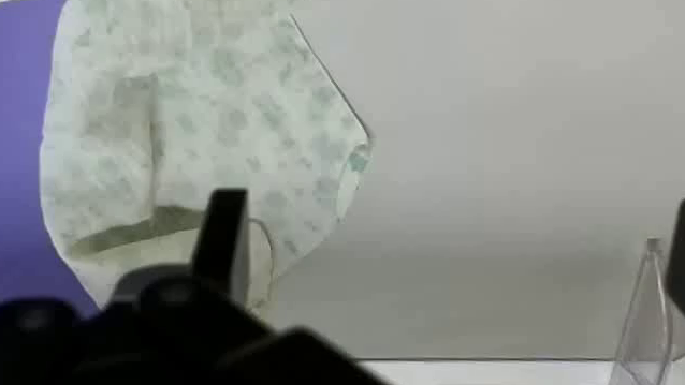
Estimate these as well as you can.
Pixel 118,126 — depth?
44.6 centimetres
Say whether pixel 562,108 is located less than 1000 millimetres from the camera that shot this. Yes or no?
yes
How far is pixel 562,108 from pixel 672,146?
9.8 centimetres
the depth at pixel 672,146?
58.5 centimetres
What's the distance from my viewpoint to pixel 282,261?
53.8 centimetres
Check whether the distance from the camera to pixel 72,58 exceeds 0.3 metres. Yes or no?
yes
